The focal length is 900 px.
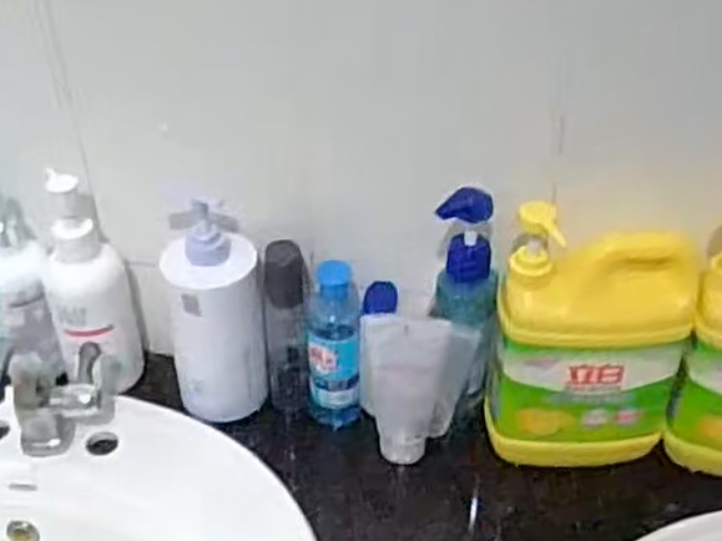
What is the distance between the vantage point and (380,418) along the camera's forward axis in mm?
761

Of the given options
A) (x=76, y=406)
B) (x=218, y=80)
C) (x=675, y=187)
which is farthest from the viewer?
(x=218, y=80)

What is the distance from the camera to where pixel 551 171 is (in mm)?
701

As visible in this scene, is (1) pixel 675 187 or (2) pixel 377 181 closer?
(1) pixel 675 187

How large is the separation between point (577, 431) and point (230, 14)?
0.489 meters

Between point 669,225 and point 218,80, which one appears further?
point 218,80

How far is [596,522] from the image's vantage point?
874 millimetres

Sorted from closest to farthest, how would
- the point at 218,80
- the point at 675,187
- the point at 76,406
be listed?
the point at 675,187 < the point at 76,406 < the point at 218,80

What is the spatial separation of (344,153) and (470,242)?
0.164 meters

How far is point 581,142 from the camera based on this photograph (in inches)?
27.16

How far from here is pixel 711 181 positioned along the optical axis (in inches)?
26.78

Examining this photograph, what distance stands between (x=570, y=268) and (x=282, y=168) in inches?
11.65

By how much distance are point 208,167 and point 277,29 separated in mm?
146

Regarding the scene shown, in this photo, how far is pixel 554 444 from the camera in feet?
2.555

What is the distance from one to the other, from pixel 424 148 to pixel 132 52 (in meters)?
0.310

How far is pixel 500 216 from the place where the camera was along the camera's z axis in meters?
0.732

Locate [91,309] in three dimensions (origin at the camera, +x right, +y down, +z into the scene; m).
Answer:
(-0.237, 0.035, 0.787)

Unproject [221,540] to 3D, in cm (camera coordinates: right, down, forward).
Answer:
(-11.5, 22.2, 73.8)

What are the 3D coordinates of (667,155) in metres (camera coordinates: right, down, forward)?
(0.231, -0.087, 0.681)

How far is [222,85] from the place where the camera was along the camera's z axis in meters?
0.851

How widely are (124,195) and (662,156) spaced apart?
1.641 ft

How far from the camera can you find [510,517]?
0.873m

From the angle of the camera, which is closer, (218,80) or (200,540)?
(200,540)
